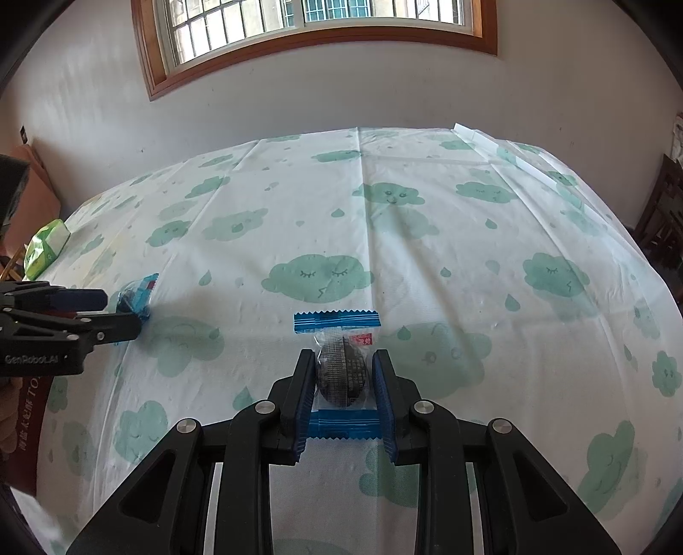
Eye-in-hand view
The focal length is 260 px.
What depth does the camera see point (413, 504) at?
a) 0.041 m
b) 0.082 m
b
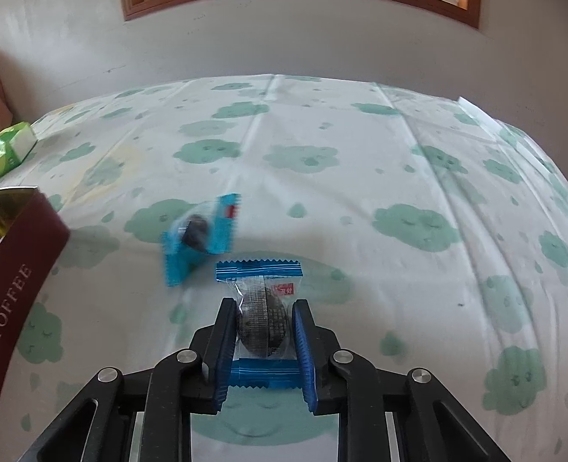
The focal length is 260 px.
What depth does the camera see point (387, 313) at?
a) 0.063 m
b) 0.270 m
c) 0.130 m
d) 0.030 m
c
